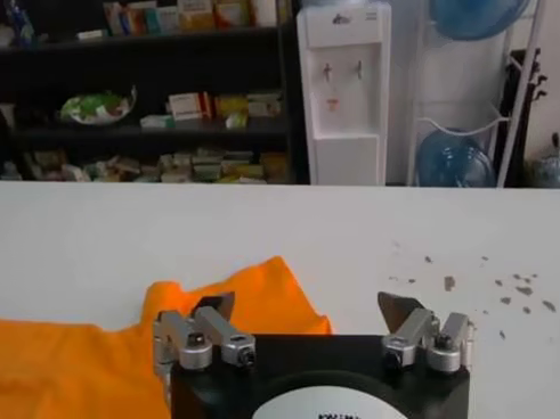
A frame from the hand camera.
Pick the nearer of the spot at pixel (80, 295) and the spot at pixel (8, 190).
Going with the spot at pixel (80, 295).
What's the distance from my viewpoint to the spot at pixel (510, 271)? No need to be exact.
Estimated at 305 mm.
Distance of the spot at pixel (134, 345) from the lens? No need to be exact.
Approximately 290 mm.
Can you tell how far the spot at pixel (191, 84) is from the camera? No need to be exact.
1804 mm or so.
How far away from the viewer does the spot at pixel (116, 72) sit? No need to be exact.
1854 mm or so.
